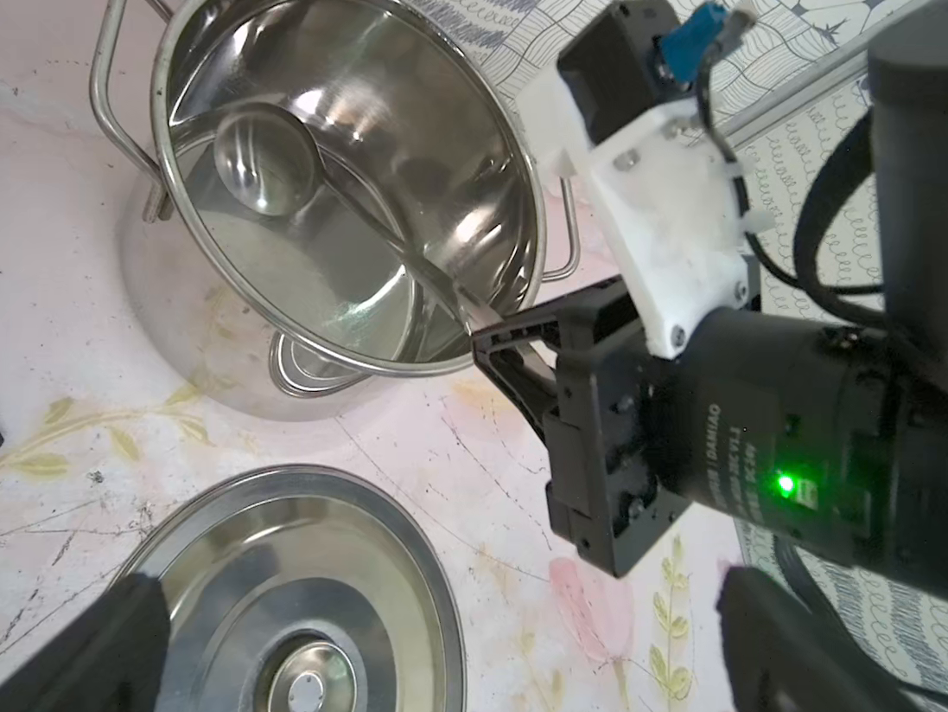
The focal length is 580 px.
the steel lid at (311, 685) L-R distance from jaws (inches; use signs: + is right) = -3.2
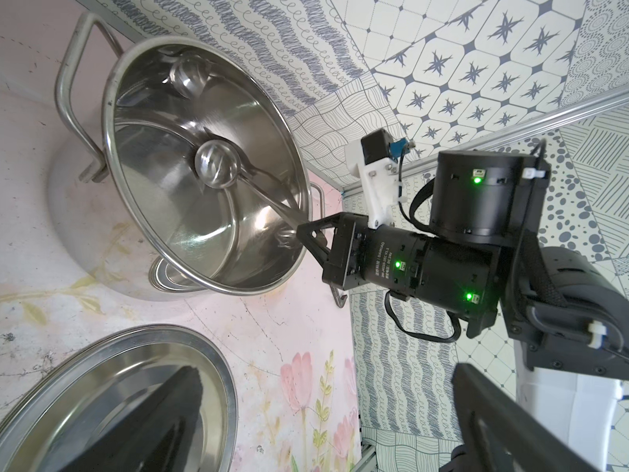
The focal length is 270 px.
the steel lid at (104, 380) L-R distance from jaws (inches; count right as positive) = -9.4
